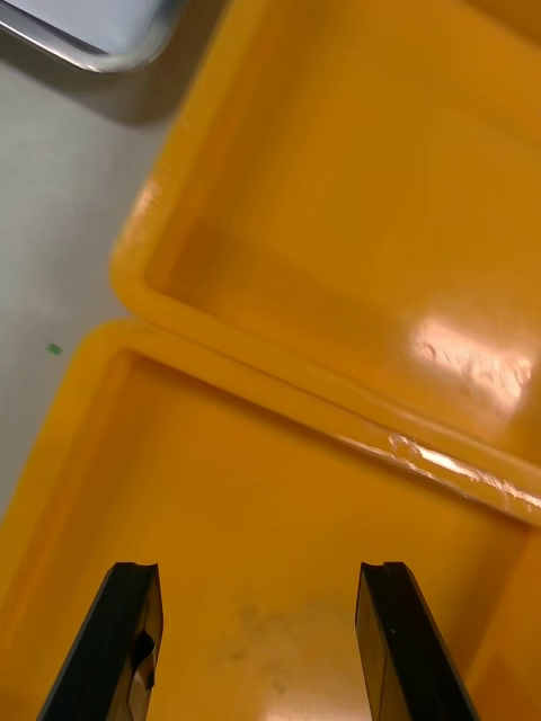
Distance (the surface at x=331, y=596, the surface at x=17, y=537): 20 cm
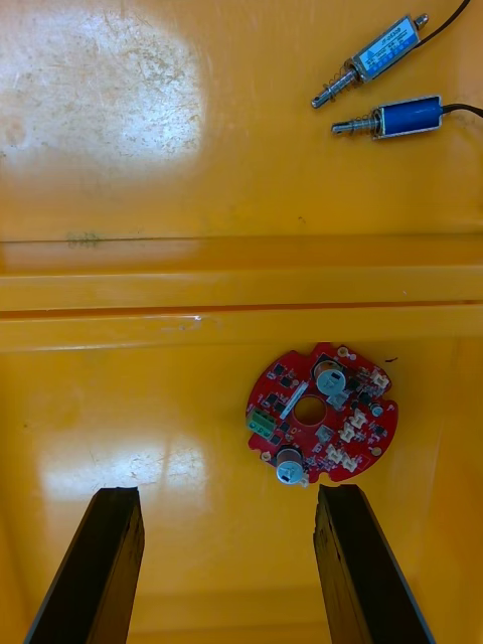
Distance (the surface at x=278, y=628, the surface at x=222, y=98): 38 cm
